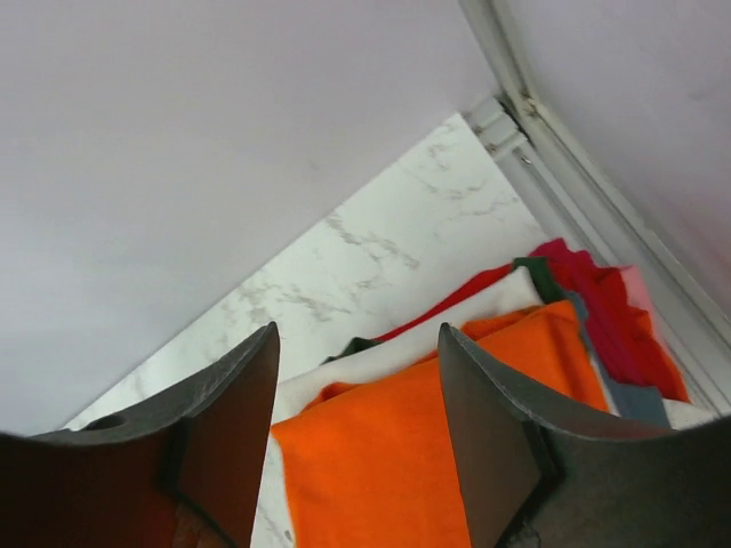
Q: you're the gripper. is the orange cloth at (369, 461) less than 30 centimetres from your fingertips? Answer yes or no.
A: yes
